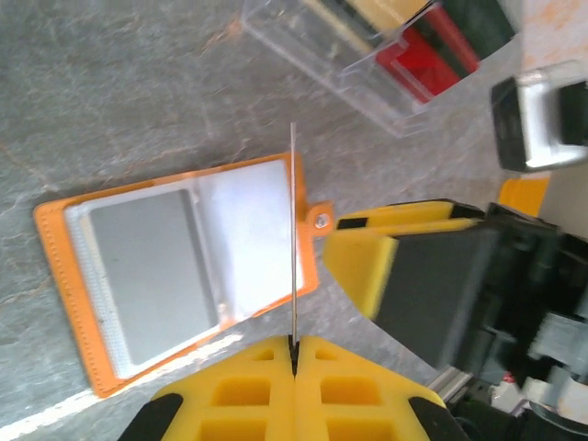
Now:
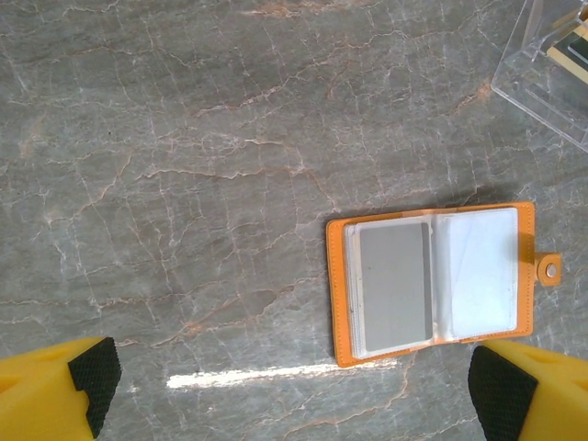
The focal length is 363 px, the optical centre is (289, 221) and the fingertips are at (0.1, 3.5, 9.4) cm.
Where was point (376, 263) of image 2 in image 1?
[124, 251]
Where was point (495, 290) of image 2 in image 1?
[276, 252]
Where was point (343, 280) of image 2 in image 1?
[79, 284]
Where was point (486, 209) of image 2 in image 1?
[253, 165]
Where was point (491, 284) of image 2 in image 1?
[270, 246]
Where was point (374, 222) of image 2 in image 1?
[111, 198]
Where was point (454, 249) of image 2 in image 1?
[225, 216]
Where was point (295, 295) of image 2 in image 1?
[2, 322]
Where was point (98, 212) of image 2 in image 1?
out of view
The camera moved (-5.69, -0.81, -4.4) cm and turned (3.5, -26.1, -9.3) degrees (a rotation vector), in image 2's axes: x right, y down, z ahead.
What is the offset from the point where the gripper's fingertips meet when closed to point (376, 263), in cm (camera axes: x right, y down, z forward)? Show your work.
Match in image 1: (124, 251)
Lens distortion: small
Corrected for the turn = (124, 251) rotated by (-3.5, 26.1, 9.3) degrees = (294, 258)
Disparity in x = 294 − 376 = -82 px
Pixels from centre = 294 − 289 = 5 px
Depth = (focal length × move right − pixels from centre × move ahead) / disparity = (363 × (-5.69) − 5 × (-4.4)) / (-82) = (-2065.47 − (-22)) / (-82) = -2043.47 / (-82) = 24.9 cm
Right of the camera = (x − centre x) × depth / focal length = (376 − 289) × 24.9 / 363 = 6.0 cm
Down from the camera = (y − centre y) × depth / focal length = (263 − 221) × 24.9 / 363 = 2.9 cm
Offset = (right, down, depth) − fingertips = (6.0, 2.9, 24.9) − (0.1, 3.5, 9.4) = (5.9, -0.6, 15.5) cm
Between the fingers? no
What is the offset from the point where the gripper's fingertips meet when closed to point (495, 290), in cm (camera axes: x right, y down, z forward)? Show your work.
Match in image 1: (276, 252)
Lens distortion: too large to triangulate
Depth by eye ≈ 26.5 cm
Right of the camera ≈ 15.2 cm
Down from the camera ≈ 5.1 cm
Offset = (right, down, depth) − fingertips = (15.2, 5.1, 26.5) − (0.1, 3.5, 9.4) = (15.1, 1.6, 17.1) cm
Between the fingers? no
